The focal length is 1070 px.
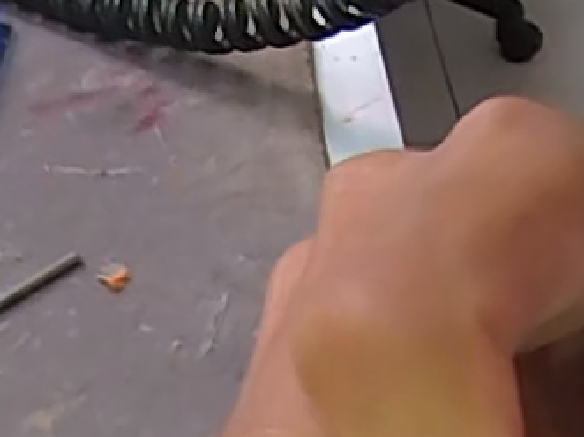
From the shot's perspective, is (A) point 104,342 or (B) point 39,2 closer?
(A) point 104,342

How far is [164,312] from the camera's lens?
0.22 m

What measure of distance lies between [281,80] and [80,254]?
3.01 inches

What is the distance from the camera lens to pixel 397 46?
1468mm

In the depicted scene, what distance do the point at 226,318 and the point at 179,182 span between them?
0.04 m

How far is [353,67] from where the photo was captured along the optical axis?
0.29m

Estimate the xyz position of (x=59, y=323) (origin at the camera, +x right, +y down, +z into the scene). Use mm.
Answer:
(-48, 21, 218)

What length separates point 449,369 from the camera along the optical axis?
103 millimetres

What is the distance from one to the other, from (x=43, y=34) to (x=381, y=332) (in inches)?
8.12

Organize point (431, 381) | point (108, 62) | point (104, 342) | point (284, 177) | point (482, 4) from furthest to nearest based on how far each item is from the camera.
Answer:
point (482, 4) → point (108, 62) → point (284, 177) → point (104, 342) → point (431, 381)

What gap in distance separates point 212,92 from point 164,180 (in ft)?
0.12

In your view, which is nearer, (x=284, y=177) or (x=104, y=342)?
(x=104, y=342)

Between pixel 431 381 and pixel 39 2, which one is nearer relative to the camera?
pixel 431 381

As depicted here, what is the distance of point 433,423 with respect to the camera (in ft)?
0.34

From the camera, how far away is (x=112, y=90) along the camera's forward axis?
0.27 metres

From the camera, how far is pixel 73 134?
0.26 m

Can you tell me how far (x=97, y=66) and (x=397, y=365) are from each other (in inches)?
7.54

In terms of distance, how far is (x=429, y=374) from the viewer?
10.3 centimetres

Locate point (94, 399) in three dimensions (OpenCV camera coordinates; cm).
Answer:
(-3.8, 3.5, 20.7)

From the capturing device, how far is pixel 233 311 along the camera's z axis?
225mm

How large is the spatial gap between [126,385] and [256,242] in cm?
4.6

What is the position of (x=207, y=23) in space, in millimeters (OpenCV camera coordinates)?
(-21, -49, 265)

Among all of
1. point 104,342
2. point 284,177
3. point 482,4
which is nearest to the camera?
point 104,342
